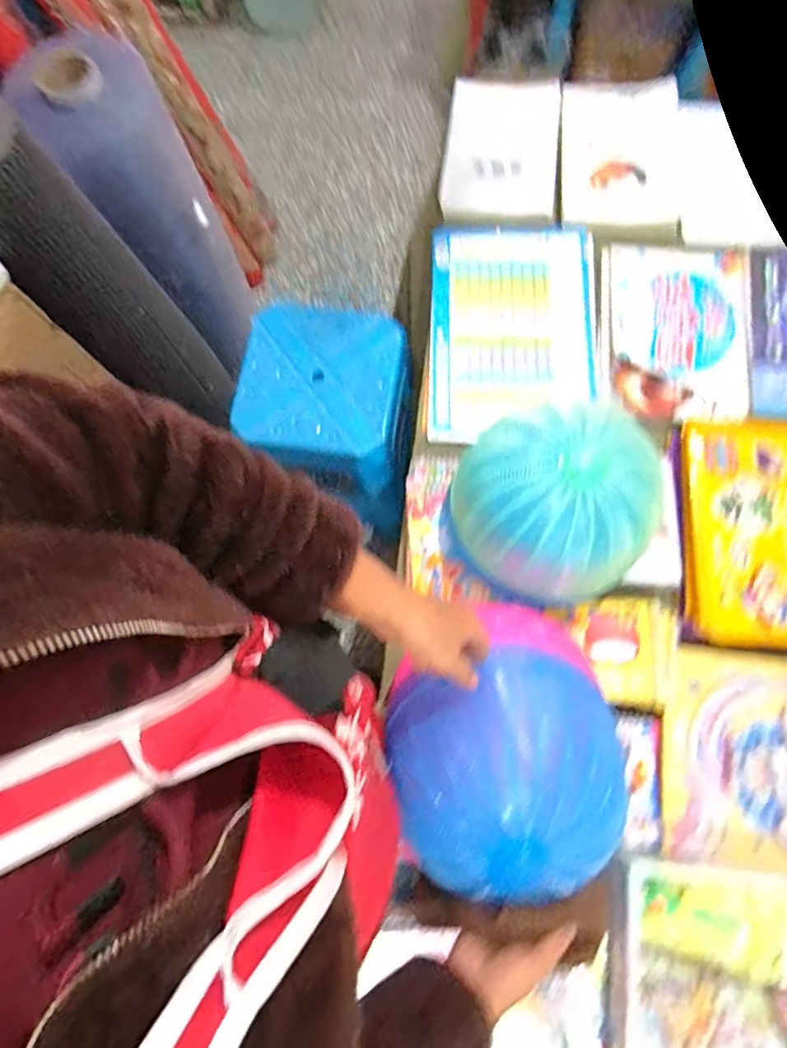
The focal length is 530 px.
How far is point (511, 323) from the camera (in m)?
0.82
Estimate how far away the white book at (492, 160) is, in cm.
90.2
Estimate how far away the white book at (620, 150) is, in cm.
87.5
